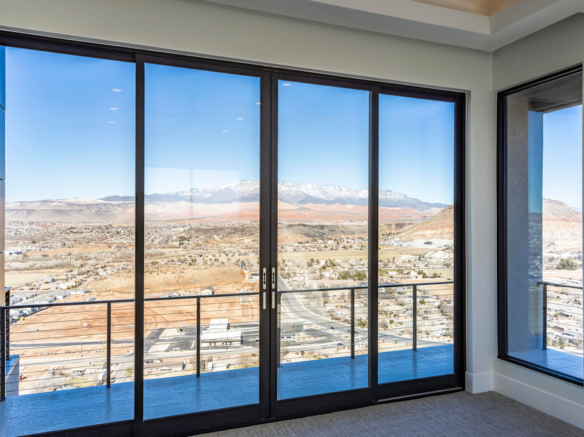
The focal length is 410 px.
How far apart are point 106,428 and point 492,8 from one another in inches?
171

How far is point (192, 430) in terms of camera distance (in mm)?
2928

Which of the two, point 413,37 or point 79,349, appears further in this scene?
point 413,37

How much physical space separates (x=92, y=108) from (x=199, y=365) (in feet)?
6.37

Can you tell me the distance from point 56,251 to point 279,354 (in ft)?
5.73

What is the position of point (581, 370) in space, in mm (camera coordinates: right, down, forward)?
(2174, 1147, 3104)

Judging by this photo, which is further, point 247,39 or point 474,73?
point 474,73

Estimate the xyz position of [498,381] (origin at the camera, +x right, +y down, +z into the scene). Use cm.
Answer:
(188, 148, 375)

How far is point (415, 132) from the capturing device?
12.1 ft

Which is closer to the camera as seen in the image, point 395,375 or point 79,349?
point 79,349

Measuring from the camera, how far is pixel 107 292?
2829 millimetres

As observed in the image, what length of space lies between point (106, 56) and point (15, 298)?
5.63 ft

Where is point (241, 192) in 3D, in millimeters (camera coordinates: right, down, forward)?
(-380, -198, 3082)

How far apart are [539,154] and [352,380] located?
8.03 feet

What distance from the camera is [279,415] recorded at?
10.3ft

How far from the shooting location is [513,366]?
3624 millimetres

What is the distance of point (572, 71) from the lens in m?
3.19

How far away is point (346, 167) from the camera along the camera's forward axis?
11.1 ft

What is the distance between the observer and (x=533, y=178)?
3.51 m

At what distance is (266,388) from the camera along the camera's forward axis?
312cm

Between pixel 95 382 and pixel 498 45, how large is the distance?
13.6ft
